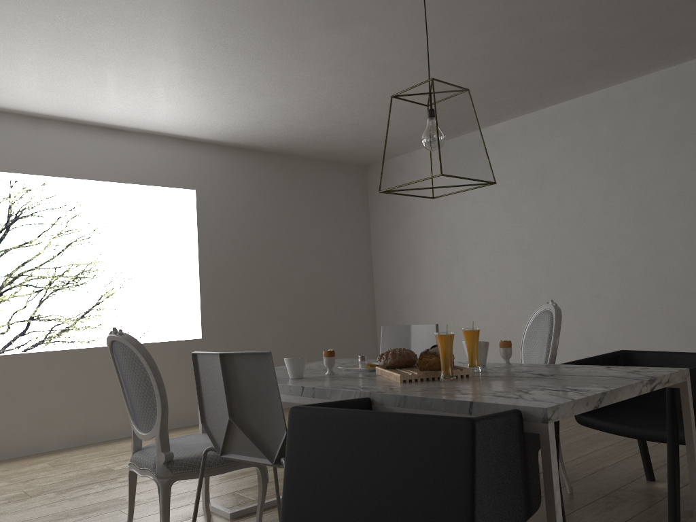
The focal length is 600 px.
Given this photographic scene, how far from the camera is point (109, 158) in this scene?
468cm

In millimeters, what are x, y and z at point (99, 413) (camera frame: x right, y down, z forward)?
(-1828, 1123, 4434)

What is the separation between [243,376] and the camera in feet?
5.79

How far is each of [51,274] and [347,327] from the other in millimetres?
2747

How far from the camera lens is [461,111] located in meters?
2.16

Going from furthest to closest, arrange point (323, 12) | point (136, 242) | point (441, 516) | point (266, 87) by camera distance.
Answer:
point (136, 242) → point (266, 87) → point (323, 12) → point (441, 516)

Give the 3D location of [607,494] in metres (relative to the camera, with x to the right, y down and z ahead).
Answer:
(1.10, 0.99, 2.55)

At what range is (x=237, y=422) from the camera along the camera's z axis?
1789mm

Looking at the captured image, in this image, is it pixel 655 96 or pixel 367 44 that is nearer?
pixel 367 44

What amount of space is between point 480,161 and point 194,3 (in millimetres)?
1699

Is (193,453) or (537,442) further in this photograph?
(193,453)

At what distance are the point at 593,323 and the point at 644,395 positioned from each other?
208 cm

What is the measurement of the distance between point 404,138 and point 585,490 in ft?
11.9

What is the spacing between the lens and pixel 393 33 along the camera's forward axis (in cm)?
339

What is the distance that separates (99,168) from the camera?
4.62 meters

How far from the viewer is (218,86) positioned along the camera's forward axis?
4.00 metres

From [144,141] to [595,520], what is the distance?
4.15 m

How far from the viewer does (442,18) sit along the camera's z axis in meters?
3.24

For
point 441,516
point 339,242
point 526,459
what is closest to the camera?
point 441,516

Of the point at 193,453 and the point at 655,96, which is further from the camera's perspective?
the point at 655,96

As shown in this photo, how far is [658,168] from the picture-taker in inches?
165

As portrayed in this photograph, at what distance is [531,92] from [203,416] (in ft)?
11.7

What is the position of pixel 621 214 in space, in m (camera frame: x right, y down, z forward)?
(2.00, -0.34, 4.40)
